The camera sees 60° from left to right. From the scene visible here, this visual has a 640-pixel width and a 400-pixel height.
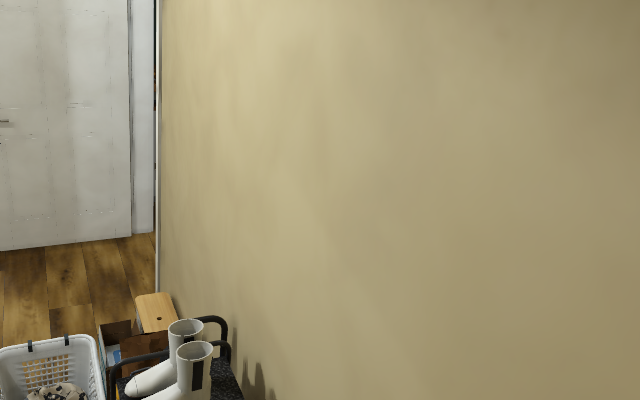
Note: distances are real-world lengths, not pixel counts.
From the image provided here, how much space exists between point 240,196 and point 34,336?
6.417ft

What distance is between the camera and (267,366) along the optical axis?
5.556ft

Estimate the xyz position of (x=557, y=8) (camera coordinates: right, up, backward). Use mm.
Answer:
(281, 227, -658)

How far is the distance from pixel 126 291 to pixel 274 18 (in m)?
2.564

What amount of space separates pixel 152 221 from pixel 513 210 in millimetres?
3708

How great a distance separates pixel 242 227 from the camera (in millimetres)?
1800

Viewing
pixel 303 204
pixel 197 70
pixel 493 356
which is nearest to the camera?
pixel 493 356

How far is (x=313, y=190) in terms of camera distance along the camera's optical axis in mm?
1300

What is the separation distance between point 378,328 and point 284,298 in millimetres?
483

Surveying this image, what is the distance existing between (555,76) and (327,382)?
91.1 cm

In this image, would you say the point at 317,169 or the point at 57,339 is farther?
the point at 57,339

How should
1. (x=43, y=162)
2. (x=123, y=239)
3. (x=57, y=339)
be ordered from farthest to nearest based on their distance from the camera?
1. (x=123, y=239)
2. (x=43, y=162)
3. (x=57, y=339)

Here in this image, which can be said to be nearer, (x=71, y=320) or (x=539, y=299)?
(x=539, y=299)

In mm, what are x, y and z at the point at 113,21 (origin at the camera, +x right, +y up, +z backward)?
(-1248, 1079, -3363)

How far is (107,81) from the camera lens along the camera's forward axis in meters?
3.506

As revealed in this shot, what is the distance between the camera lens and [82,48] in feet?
11.003

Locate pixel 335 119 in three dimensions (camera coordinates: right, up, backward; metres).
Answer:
(0.033, 0.170, -1.175)

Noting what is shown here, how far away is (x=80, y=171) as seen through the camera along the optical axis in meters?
3.681

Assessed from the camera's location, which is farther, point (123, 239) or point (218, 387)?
point (123, 239)

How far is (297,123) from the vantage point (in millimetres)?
1349

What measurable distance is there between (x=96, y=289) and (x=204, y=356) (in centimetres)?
213.9

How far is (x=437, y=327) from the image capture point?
0.918 meters

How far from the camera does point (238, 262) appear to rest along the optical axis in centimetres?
187.0
